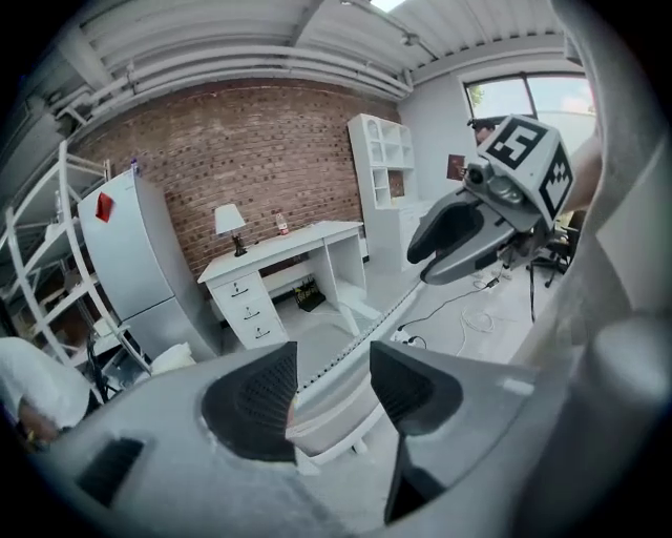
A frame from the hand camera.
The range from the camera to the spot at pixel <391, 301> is 1.427 meters.
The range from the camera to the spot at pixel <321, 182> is 1.698 meters.
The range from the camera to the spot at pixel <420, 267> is 1.860 meters.
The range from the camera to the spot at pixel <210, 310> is 1.322 meters.
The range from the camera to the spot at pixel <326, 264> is 1.287 meters.
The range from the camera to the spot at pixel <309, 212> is 1.722 meters.
